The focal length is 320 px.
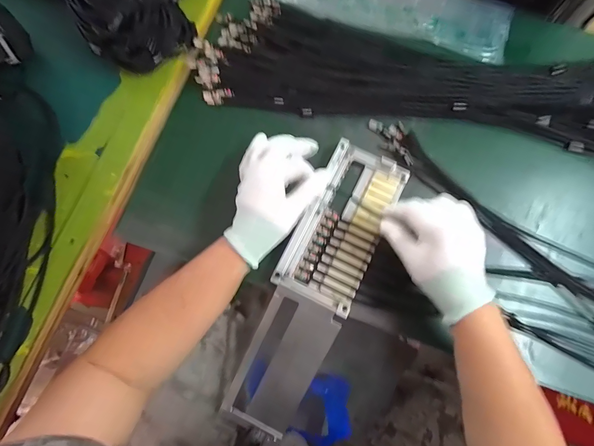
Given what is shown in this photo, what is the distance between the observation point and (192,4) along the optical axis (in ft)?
1.491

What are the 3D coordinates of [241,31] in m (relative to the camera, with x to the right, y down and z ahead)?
(-0.076, -0.265, 0.462)

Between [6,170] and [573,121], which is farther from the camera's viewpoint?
[573,121]

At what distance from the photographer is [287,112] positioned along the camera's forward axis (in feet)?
1.474

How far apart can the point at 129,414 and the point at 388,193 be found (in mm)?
388

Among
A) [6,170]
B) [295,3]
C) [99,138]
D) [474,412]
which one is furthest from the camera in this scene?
[295,3]

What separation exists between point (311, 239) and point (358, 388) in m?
0.732

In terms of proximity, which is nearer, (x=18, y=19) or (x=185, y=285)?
(x=185, y=285)

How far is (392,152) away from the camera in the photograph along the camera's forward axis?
432 mm

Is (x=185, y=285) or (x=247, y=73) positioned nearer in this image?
(x=185, y=285)

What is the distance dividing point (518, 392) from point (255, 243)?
0.291m

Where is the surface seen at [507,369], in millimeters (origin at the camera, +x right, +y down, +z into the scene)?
(203, 141, 299)

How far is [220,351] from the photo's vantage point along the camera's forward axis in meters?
0.426

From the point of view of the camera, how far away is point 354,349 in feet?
3.100

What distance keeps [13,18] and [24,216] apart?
0.261m

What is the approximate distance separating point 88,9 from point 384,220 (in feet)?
1.387

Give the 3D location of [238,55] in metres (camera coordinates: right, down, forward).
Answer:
(-0.078, -0.226, 0.449)

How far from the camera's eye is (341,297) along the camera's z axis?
1.251 feet

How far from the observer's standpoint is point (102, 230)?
0.394m

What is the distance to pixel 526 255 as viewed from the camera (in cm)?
40.5

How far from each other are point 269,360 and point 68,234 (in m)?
0.287

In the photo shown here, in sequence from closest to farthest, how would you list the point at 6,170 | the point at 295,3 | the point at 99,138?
the point at 6,170 → the point at 99,138 → the point at 295,3

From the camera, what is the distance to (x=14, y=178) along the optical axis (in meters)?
0.366
